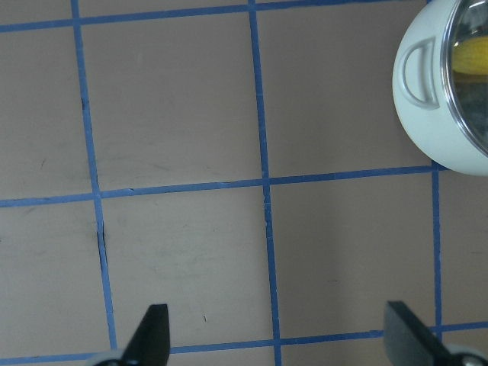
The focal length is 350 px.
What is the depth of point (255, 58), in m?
0.481
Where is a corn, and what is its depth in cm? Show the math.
Location: (470, 53)
Opposite edges: (470, 39), (470, 74)
Size in the image = 74 − 39 = 35 px
True size ≈ 4.1 cm
Depth = focal length × true size ÷ size in the image = 350 × 4.1 ÷ 35 = 41.0 cm
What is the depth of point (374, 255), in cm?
50.5
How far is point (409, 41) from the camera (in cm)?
41.4
